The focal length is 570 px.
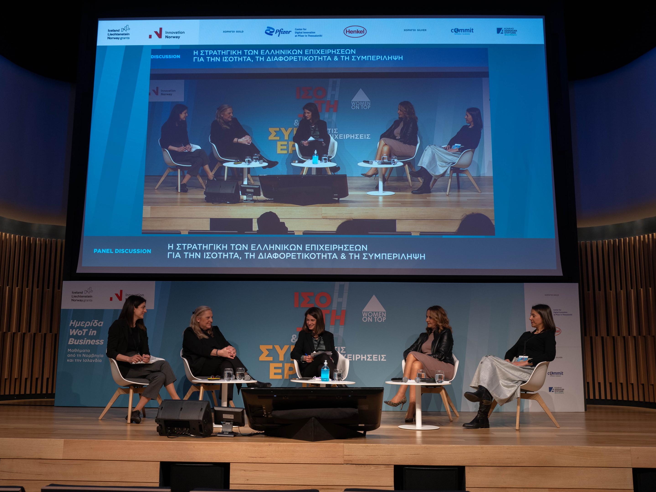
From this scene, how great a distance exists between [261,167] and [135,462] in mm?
3570

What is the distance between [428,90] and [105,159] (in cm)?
361

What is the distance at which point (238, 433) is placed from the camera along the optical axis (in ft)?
13.2

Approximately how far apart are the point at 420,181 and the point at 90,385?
4.28 metres

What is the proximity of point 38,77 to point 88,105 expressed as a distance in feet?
6.73

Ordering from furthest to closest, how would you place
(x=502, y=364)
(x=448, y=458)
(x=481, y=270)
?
(x=481, y=270), (x=502, y=364), (x=448, y=458)

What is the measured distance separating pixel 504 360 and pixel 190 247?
3.31 m

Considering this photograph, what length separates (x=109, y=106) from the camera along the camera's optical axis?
6.29 meters

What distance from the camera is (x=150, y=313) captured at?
6.42 meters

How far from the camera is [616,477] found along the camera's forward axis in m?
3.42

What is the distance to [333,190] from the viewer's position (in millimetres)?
6196

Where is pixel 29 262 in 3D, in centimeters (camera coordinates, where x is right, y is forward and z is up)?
(-395, 748, -22)

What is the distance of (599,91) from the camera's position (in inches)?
311

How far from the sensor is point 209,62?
6321 millimetres

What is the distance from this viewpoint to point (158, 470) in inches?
135

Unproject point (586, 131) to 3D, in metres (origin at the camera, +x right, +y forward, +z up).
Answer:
(3.53, 7.98, 1.57)

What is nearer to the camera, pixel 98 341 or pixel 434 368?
pixel 434 368

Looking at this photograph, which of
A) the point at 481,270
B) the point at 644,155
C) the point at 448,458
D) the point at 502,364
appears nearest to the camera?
the point at 448,458

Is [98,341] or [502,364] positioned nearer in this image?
[502,364]

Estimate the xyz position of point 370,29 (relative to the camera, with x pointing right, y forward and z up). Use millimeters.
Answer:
(466, 6389, 2400)

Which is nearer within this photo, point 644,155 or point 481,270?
point 481,270

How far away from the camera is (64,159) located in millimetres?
7957

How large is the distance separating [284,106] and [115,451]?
4.10 meters
